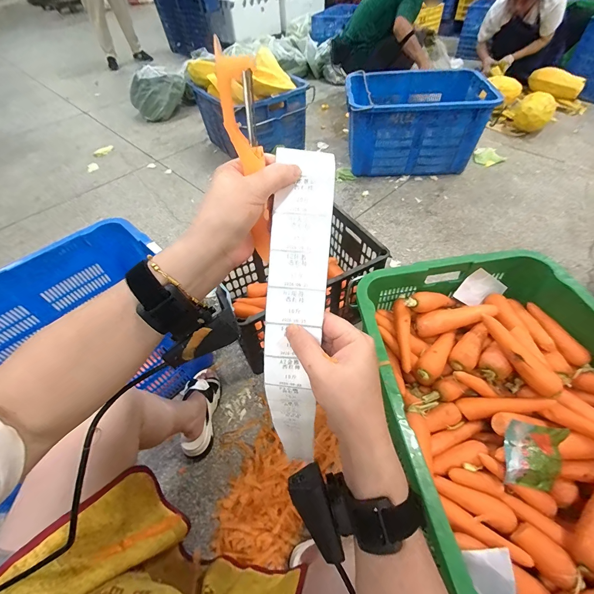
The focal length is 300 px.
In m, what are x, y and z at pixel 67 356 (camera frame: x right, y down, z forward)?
(-0.173, 0.045, 0.225)

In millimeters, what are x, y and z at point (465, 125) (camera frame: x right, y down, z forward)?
(779, -795, 1381)

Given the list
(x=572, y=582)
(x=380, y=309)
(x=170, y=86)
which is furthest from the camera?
(x=170, y=86)

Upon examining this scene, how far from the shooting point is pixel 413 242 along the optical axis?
131.1 centimetres

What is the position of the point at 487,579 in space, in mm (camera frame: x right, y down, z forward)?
(295, 439, 463)

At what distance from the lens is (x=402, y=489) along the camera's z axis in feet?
0.732

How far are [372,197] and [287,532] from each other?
4.618ft

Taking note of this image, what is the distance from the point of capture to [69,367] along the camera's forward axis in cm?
22.8

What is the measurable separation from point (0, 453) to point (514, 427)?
2.313 ft

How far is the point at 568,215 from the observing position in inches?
52.66

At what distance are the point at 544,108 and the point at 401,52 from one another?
2.879ft

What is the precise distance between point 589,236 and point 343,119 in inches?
63.71

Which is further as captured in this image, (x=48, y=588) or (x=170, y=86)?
(x=170, y=86)

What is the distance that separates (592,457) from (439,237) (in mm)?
958

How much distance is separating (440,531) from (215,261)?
1.546 feet

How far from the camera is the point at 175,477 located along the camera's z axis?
0.810m

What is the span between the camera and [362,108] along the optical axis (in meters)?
1.417

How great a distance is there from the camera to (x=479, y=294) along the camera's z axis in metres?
0.787

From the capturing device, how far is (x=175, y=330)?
259mm

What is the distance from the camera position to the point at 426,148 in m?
1.489

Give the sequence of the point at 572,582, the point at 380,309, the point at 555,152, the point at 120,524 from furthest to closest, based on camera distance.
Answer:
the point at 555,152 > the point at 380,309 > the point at 572,582 > the point at 120,524

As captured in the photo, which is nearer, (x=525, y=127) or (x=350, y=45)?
(x=525, y=127)

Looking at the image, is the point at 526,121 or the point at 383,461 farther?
the point at 526,121
